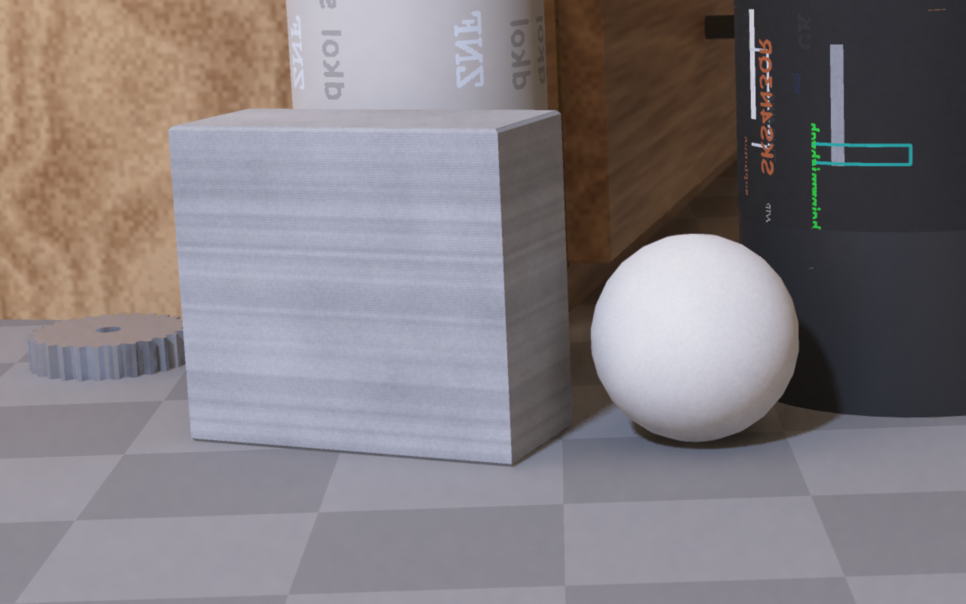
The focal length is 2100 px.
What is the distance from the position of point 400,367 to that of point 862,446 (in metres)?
0.10

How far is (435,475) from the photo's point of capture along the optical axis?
0.42 meters

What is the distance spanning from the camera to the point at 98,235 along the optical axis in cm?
58.2

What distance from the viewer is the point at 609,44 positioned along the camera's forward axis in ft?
1.83

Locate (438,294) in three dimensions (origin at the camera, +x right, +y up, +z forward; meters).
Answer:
(-0.009, 0.001, 0.421)

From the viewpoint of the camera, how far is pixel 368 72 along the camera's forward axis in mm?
467

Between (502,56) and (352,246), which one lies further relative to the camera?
(502,56)

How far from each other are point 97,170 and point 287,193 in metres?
0.16

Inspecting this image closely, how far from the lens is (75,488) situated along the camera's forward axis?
42.2 centimetres

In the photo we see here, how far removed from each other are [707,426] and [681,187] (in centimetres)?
25.0

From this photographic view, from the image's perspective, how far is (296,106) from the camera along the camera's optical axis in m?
0.49

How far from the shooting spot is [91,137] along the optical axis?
1.893 ft

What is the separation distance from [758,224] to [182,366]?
6.04 inches

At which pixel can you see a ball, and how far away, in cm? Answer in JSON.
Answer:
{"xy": [695, 337], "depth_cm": 41.3}

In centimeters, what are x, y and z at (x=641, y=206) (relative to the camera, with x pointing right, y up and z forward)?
(4.5, 2.7, 60.2)

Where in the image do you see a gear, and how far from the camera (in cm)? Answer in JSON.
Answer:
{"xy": [106, 346], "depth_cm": 51.5}

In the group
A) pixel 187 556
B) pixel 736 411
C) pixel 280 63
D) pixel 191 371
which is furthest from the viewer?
pixel 280 63

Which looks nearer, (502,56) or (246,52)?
(502,56)

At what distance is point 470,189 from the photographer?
1.358ft
